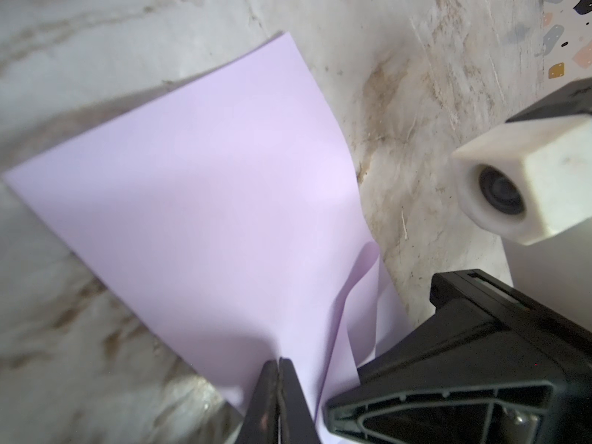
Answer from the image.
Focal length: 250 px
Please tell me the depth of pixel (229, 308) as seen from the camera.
Depth: 8 centimetres.
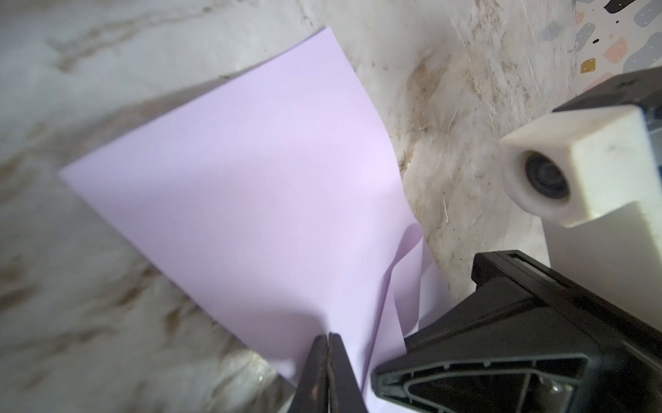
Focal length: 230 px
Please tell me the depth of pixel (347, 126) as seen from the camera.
Depth: 10 centimetres.
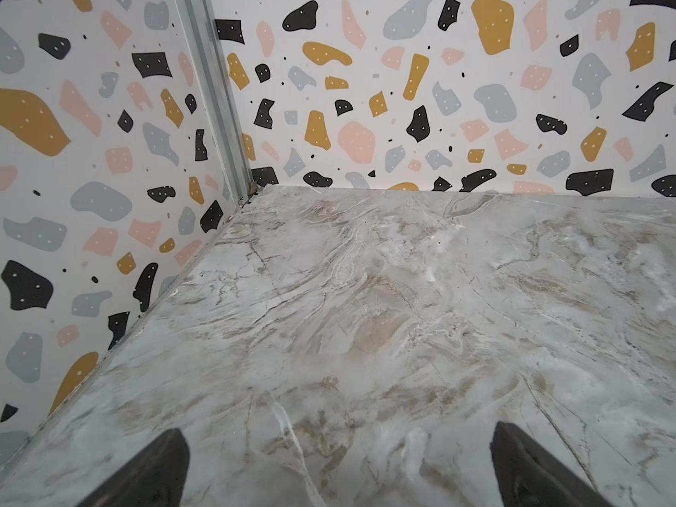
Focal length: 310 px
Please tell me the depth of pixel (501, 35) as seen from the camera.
Depth: 38 centimetres.
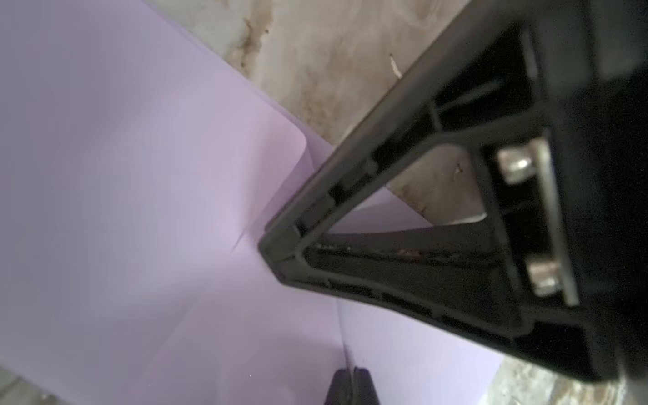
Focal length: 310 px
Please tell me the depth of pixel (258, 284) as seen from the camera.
Depth: 10 centimetres.
